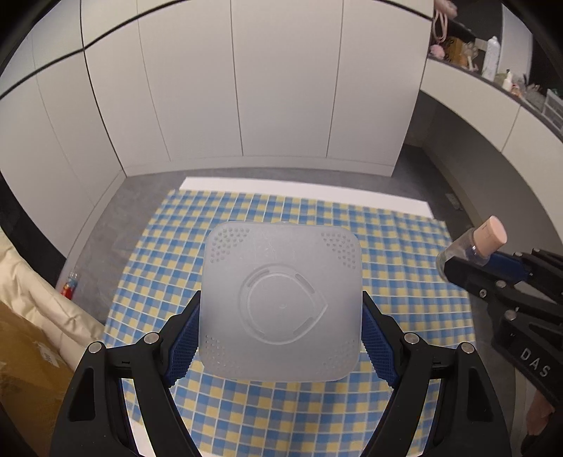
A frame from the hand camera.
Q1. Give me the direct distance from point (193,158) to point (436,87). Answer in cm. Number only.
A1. 136.8

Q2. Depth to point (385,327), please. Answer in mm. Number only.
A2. 79

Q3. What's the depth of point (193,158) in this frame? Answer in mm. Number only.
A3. 1162

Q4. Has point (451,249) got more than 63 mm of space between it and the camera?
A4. yes

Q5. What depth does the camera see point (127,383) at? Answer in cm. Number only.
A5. 18.8

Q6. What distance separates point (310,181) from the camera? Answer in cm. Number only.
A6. 115.0

